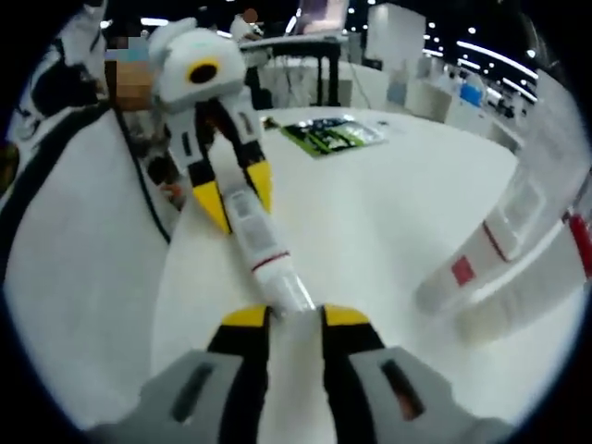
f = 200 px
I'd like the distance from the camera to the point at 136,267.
about 11.0cm
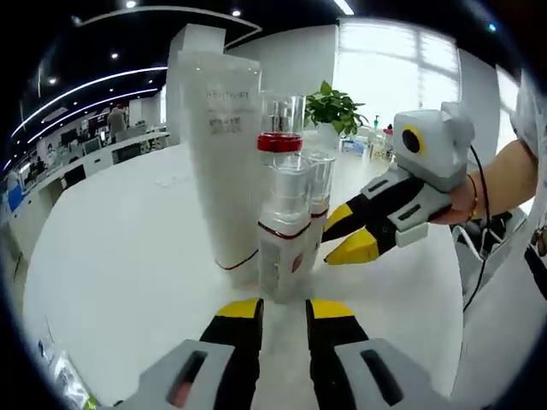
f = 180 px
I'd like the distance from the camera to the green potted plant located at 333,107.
about 80.7cm
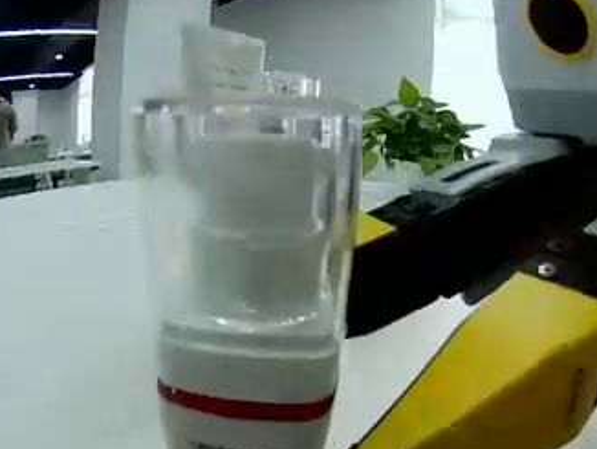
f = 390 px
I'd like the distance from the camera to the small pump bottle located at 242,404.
about 4.9cm
